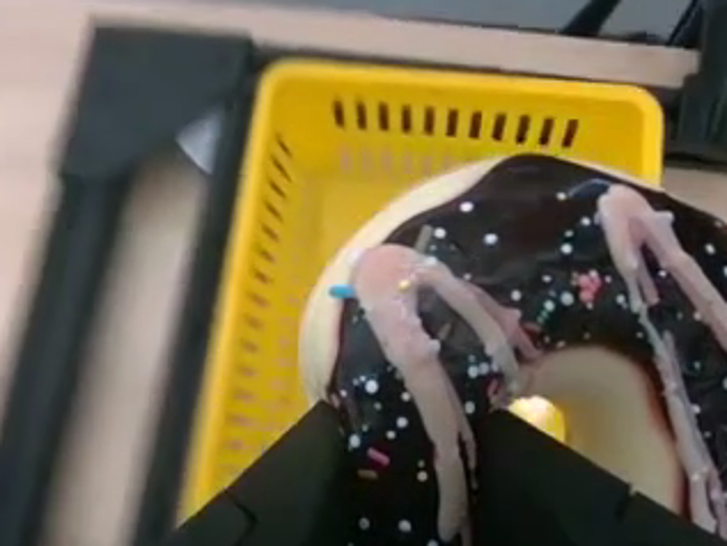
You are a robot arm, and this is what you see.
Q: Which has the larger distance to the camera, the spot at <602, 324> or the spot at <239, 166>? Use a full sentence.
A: Between the spot at <602, 324> and the spot at <239, 166>, the more distant from the lens is the spot at <239, 166>.
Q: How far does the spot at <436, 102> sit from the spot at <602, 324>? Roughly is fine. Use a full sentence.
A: The distance from the spot at <602, 324> to the spot at <436, 102> is 13 cm.
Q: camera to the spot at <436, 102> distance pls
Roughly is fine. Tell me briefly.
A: The camera depth at the spot at <436, 102> is 22 cm.
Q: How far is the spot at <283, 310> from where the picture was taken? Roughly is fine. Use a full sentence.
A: From the look of it, the spot at <283, 310> is 23 cm from the camera.
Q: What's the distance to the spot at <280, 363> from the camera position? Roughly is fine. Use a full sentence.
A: Looking through the camera, the spot at <280, 363> is about 23 cm away.
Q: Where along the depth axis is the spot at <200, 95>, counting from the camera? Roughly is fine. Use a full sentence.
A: The spot at <200, 95> lies at roughly 26 cm from the camera.
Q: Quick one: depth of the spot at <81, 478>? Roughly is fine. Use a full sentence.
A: The range from the camera to the spot at <81, 478> is 25 cm.
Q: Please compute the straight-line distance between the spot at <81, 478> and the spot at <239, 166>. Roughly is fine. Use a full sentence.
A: The distance from the spot at <81, 478> to the spot at <239, 166> is 12 cm.
